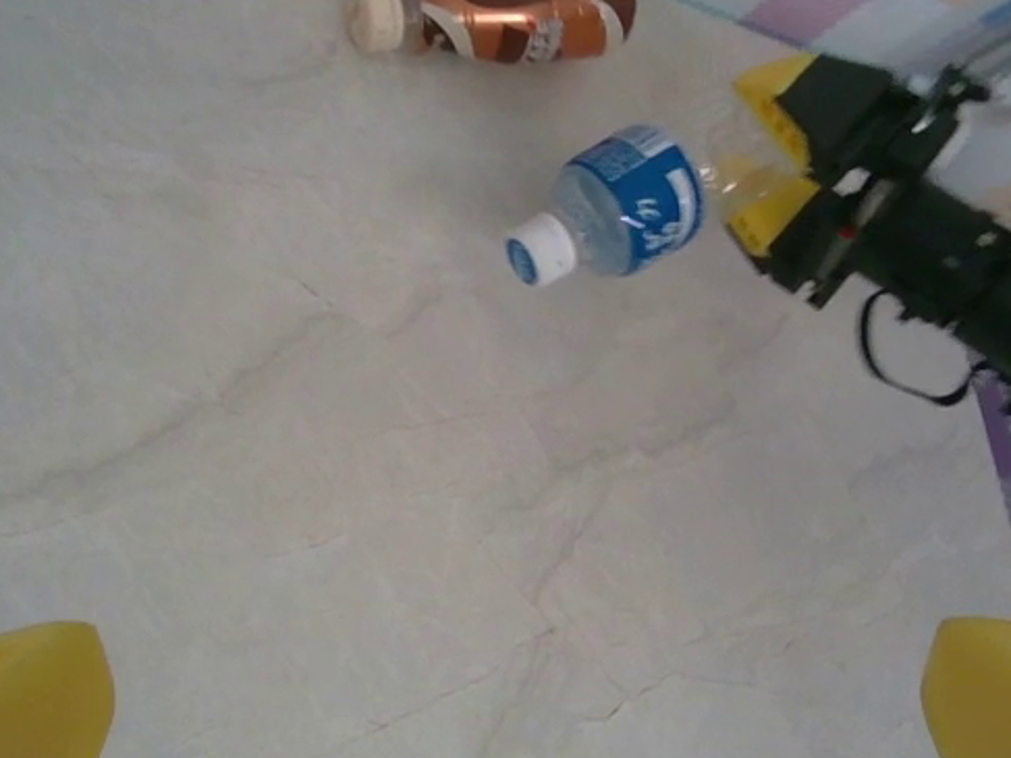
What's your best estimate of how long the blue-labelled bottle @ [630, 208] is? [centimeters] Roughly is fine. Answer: 10 cm
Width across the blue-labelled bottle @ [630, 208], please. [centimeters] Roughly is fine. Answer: 6 cm
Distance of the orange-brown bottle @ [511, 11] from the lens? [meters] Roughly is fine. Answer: 0.43 m
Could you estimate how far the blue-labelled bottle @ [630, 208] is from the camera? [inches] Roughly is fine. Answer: 14 in
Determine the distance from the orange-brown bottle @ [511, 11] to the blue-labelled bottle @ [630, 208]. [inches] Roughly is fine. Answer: 6 in
